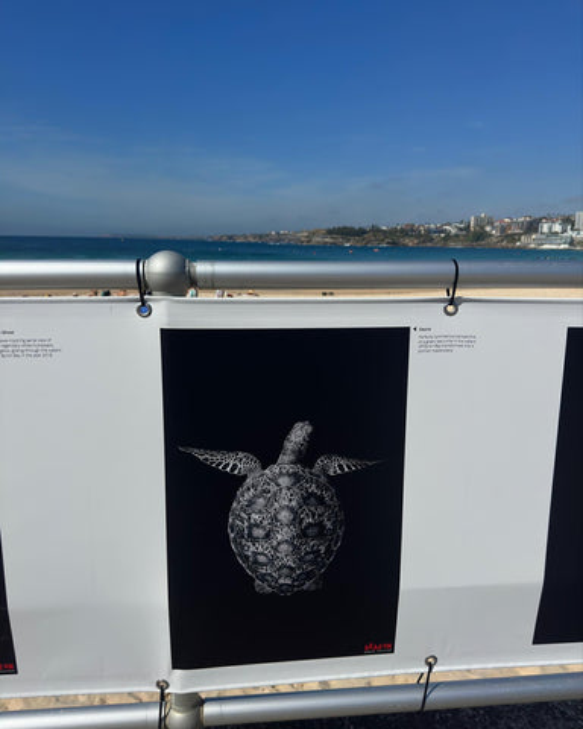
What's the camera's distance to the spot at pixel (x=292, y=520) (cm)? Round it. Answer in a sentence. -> The depth of the spot at pixel (x=292, y=520) is 130 cm.
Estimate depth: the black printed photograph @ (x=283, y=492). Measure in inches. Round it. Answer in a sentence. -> The distance from the camera to the black printed photograph @ (x=283, y=492) is 51 in.
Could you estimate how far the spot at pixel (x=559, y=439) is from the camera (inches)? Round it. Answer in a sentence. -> The camera is separated from the spot at pixel (x=559, y=439) by 53 in.
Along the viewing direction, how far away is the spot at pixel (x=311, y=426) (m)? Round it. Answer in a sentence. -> The depth of the spot at pixel (x=311, y=426) is 1.26 m.
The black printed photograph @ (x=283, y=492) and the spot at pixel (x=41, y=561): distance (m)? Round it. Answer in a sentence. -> Measured point to point, the black printed photograph @ (x=283, y=492) and the spot at pixel (x=41, y=561) are 0.51 m apart.
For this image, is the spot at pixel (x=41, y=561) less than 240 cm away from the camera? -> Yes
